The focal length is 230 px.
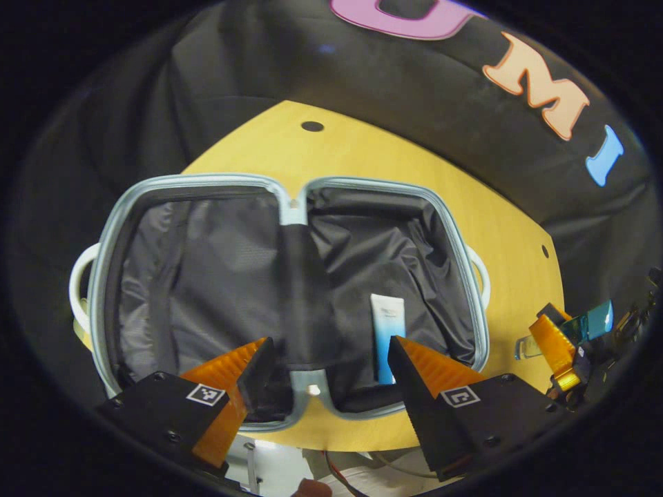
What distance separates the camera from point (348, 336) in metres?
0.245

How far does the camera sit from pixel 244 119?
560 millimetres

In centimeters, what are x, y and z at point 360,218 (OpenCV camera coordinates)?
(4.2, -5.1, 32.3)

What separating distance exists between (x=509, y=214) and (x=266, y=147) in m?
0.711

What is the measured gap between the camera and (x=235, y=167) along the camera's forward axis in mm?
336

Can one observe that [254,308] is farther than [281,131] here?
No

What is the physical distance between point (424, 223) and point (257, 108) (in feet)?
1.984

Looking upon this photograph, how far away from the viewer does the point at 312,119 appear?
1.548ft

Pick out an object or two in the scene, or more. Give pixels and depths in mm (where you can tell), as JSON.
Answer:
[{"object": "yellow wooden counter", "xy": [377, 159], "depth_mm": 445}, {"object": "suitcase", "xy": [289, 297], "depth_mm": 194}, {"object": "white-blue tube", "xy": [387, 335]}]

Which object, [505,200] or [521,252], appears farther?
[505,200]

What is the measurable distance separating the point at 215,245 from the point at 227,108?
0.614 m

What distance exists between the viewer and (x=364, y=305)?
27.0 cm

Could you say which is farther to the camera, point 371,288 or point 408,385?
point 371,288

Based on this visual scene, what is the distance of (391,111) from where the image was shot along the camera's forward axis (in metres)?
0.446

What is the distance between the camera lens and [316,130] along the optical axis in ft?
1.470

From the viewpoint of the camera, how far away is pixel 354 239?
0.309 metres

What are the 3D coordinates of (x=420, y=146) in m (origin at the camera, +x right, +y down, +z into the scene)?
(0.246, -0.325, 0.522)

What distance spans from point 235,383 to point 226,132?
0.810 m
